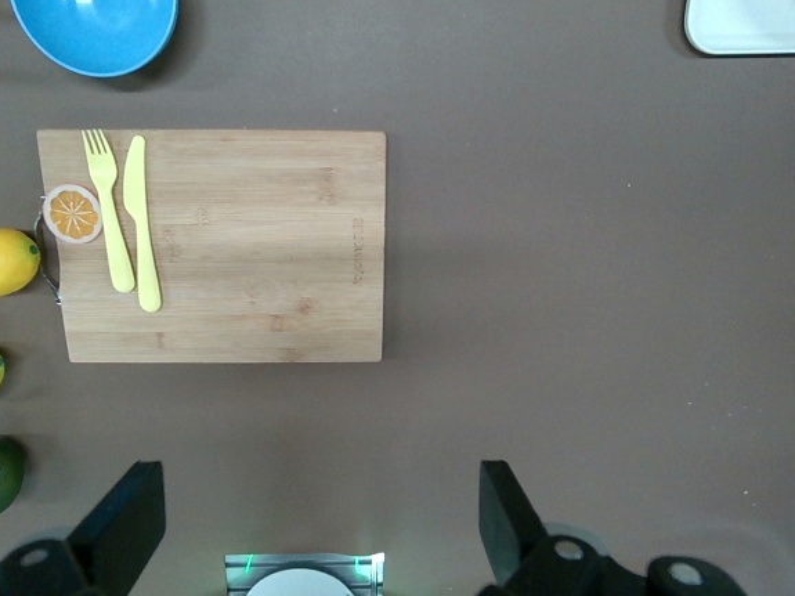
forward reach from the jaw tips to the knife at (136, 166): 355 mm
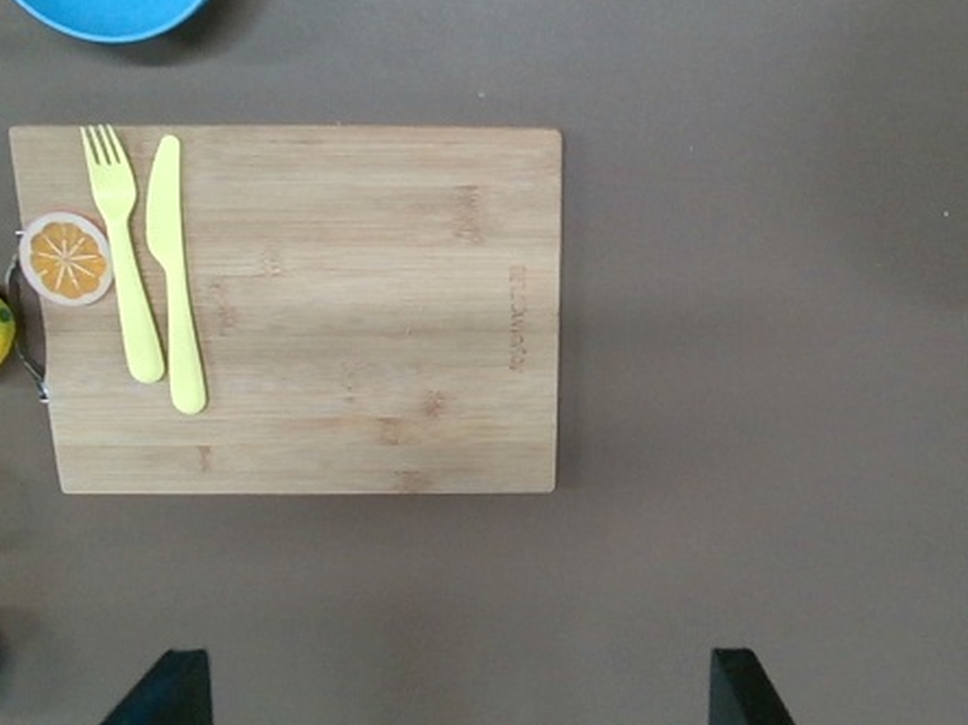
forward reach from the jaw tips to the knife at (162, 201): 356 mm
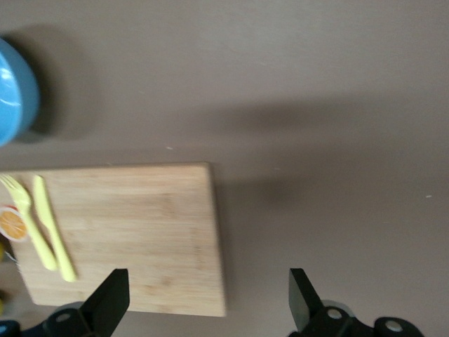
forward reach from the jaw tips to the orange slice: 230 mm
